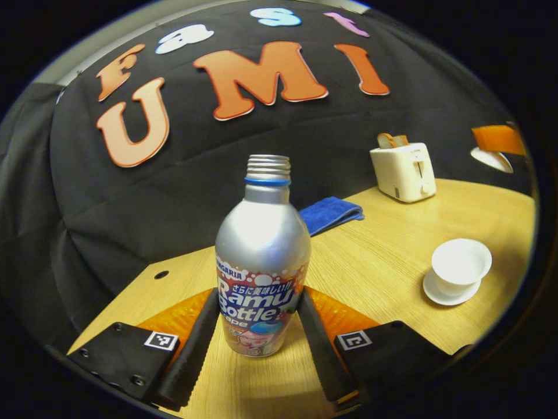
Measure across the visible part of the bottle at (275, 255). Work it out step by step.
Physical size ≈ 5.3 cm
Edge pixels: (216, 255), (309, 255)
Apparent size = 309 - 216 = 93 px
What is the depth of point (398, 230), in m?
0.285
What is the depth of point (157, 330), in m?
0.074
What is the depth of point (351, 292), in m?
0.206
